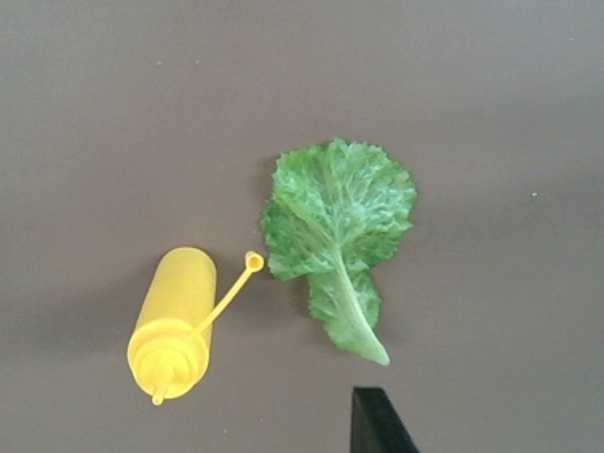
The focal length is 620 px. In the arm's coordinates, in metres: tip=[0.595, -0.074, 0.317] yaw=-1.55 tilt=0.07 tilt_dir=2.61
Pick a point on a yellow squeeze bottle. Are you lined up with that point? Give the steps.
Yellow squeeze bottle: at (168, 349)
Where the gripper would land: (213, 180)
Gap right in the image ≈ -0.021 m
Gap up in the image ≈ -0.068 m
Image right, in the arm's axes = (cos(yaw), sin(yaw)) = (cos(-1.55), sin(-1.55)) = (0.021, -1.000)
Image up, in the arm's axes = (-sin(yaw), cos(yaw)) = (1.000, 0.021)
Move = gap right × image right + gap up × image up = -0.021 × (0.021, -1.000) + (-0.068) × (1.000, 0.021) = (-0.068, 0.020) m
New position = tip + move = (0.595, -0.074) + (-0.068, 0.020) = (0.527, -0.054) m
Distance to move = √((-0.068)² + 0.020²) = 0.071 m
Lined up (within 0.02 m)? 0.071 ≥ 0.02, so no
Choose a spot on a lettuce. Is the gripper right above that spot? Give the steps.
Lettuce: at (337, 208)
Where the gripper would land: (213, 180)
Gap right in the image ≈ 0.094 m
Gap up in the image ≈ -0.018 m
Image right, in the arm's axes = (cos(yaw), sin(yaw)) = (cos(-1.55), sin(-1.55)) = (0.021, -1.000)
Image up, in the arm's axes = (-sin(yaw), cos(yaw)) = (1.000, 0.021)
Move = gap right × image right + gap up × image up = 0.094 × (0.021, -1.000) + (-0.018) × (1.000, 0.021) = (-0.016, -0.094) m
New position = tip + move = (0.595, -0.074) + (-0.016, -0.094) = (0.579, -0.168) m
Distance to move = √((-0.016)² + (-0.094)²) = 0.095 m
Lined up (within 0.02 m)? 0.095 ≥ 0.02, so no
